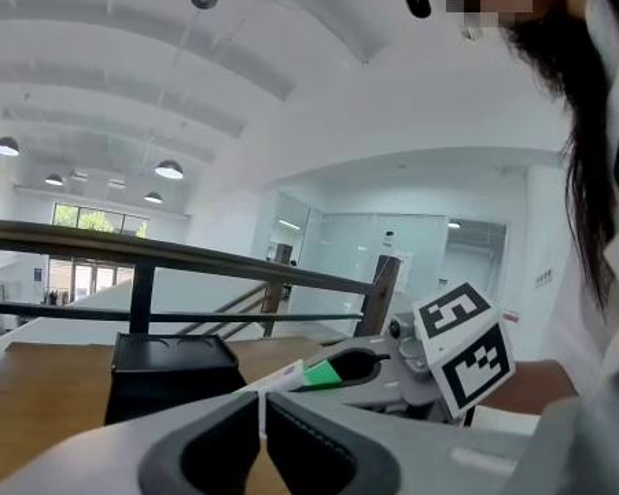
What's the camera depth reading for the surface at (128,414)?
around 0.17 metres

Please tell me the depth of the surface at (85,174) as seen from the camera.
around 3.18 metres

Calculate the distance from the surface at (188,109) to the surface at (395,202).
around 3.89 metres

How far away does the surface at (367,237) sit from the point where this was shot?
around 3.92 metres

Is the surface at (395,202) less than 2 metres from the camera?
nope

